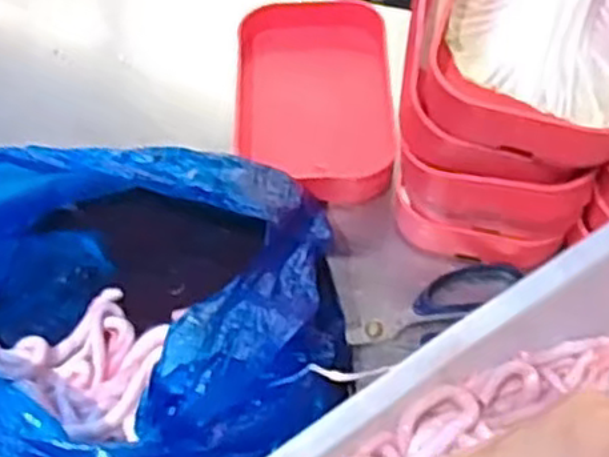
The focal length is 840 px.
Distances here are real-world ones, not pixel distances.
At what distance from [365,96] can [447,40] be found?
17.6 cm

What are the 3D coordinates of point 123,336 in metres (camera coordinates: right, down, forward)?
(-0.125, 0.074, 0.570)

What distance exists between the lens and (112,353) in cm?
56.1

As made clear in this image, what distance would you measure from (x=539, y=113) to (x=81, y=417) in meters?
0.332

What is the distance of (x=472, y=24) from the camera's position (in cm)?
53.3

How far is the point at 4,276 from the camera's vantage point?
574 mm

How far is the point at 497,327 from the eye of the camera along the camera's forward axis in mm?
464

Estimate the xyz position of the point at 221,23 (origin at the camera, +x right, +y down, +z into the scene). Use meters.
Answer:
(-0.076, -0.185, 0.761)

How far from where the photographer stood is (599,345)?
55.2 centimetres

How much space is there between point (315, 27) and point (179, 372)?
0.388 meters

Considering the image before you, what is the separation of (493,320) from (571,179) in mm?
108

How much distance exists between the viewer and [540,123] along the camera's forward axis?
1.563 feet

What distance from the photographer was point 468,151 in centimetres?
50.7

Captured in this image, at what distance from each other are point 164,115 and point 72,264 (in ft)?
0.654

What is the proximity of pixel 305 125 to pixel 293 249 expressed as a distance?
0.540ft

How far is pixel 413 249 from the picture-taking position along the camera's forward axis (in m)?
0.629

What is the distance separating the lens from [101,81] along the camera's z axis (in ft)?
2.459

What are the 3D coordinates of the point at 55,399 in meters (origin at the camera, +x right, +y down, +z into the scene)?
(-0.161, 0.110, 0.530)
